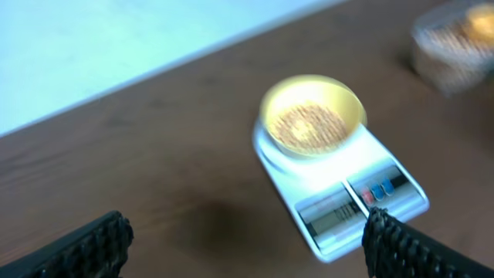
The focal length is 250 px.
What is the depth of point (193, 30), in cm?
53.5
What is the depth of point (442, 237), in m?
0.27
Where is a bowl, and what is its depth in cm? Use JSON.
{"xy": [304, 89], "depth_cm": 34.3}
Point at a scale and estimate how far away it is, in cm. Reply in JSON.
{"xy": [329, 188], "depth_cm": 30.5}
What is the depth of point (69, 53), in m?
0.46
